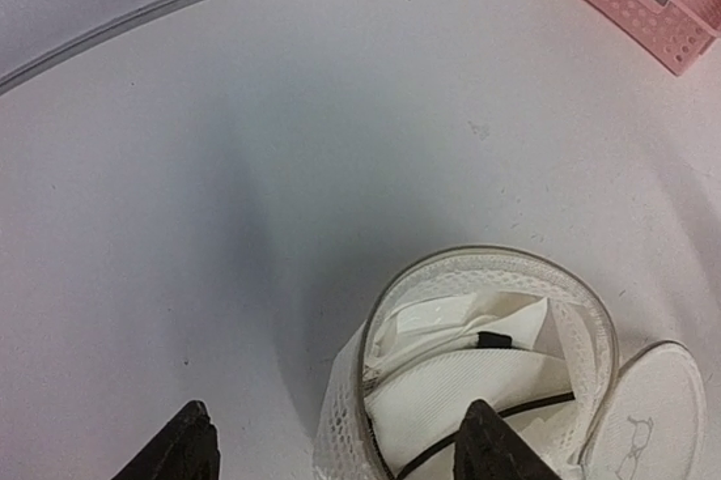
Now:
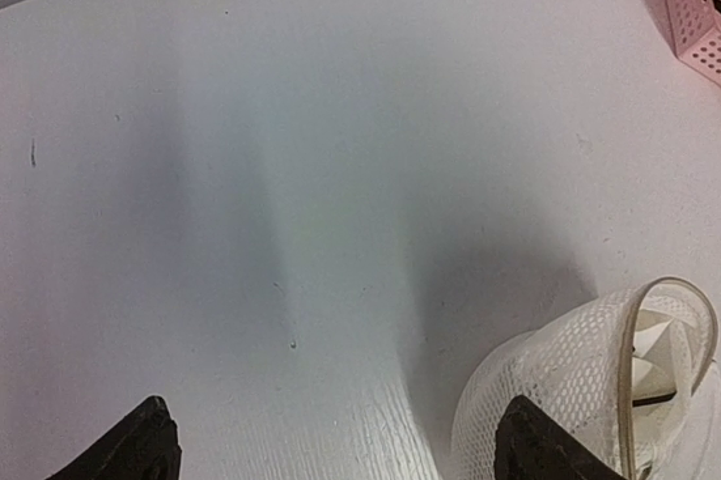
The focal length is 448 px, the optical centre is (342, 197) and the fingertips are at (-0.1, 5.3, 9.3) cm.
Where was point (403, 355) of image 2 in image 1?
[285, 365]
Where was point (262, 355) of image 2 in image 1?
[161, 372]
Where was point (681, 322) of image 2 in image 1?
[558, 301]
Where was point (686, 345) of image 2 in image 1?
[579, 327]
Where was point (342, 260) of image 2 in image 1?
[225, 282]
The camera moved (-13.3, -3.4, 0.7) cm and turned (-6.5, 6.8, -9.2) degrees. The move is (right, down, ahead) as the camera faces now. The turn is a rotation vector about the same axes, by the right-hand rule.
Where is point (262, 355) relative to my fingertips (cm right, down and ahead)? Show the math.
In image 1: (161, 372)
Lens distortion: too large to triangulate
Depth: about 28.6 cm
Right of the camera: about -5.4 cm
Down from the camera: about 10.6 cm
From the fingertips = (right, down, depth) - fingertips = (-5.4, 10.6, 28.6) - (-0.1, 5.3, 9.3) = (-5.3, 5.3, 19.3) cm
Would the fingertips close on that exact spot? no
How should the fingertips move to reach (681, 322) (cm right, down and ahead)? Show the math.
In image 1: (558, 301)
Lens distortion: too large to triangulate
Depth: about 21.3 cm
Right of the camera: about 20.8 cm
Down from the camera: about 7.7 cm
From the fingertips = (right, down, depth) - fingertips = (20.8, 7.7, 21.3) - (-0.1, 5.3, 9.3) = (20.9, 2.4, 12.0) cm
Would the fingertips close on that exact spot? no
